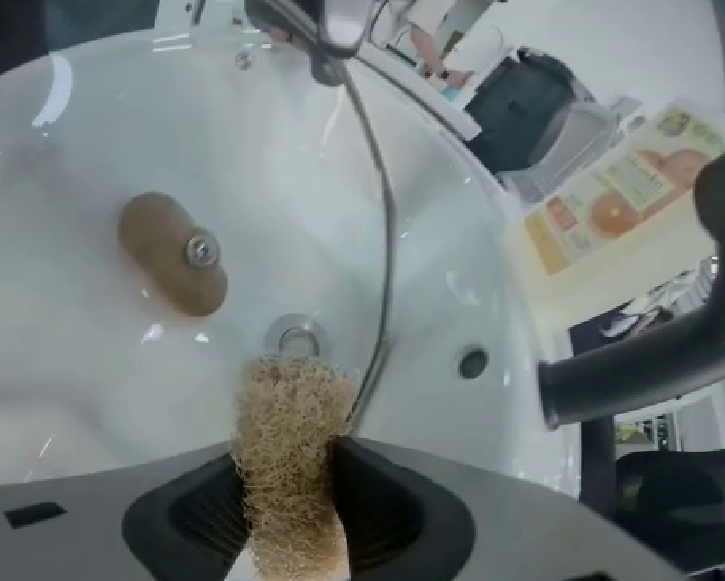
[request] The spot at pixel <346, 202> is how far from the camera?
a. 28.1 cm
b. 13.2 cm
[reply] a
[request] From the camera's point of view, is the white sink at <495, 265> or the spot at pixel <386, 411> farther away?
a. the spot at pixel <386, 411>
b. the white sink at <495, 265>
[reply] b
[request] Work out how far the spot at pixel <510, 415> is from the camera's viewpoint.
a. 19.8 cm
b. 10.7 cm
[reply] b
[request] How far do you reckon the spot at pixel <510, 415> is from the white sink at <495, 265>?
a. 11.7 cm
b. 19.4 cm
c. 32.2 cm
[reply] a
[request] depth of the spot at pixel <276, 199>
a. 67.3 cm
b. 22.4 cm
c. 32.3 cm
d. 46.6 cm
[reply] b
